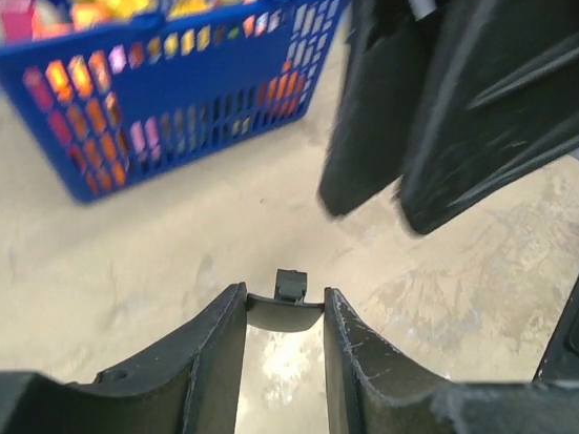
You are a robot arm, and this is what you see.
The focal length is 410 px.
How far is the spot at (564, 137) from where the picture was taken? In this image, the depth of the spot at (564, 137) is roughly 11.5 cm.
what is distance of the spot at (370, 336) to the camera The spot at (370, 336) appears at a camera distance of 9.4 cm.
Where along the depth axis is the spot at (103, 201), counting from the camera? The spot at (103, 201) lies at roughly 47.1 cm from the camera.
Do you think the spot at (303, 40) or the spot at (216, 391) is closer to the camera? In the depth comparison of the spot at (303, 40) and the spot at (216, 391), the closer one is the spot at (216, 391).
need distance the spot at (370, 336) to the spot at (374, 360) The Euclidean distance from the spot at (370, 336) to the spot at (374, 360) measures 1.5 cm.
